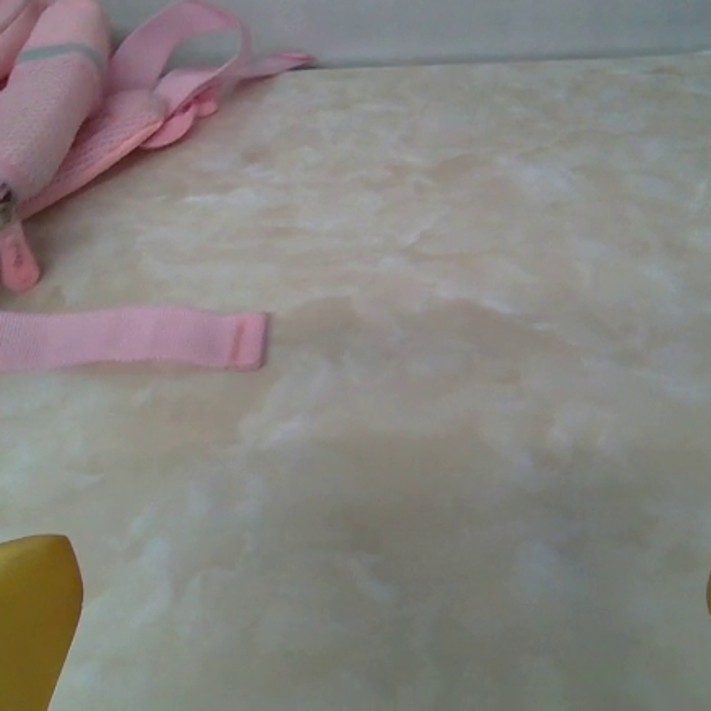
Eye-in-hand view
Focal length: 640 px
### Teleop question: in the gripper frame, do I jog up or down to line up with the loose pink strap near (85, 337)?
down

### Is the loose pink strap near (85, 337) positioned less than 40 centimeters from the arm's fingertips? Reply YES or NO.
YES

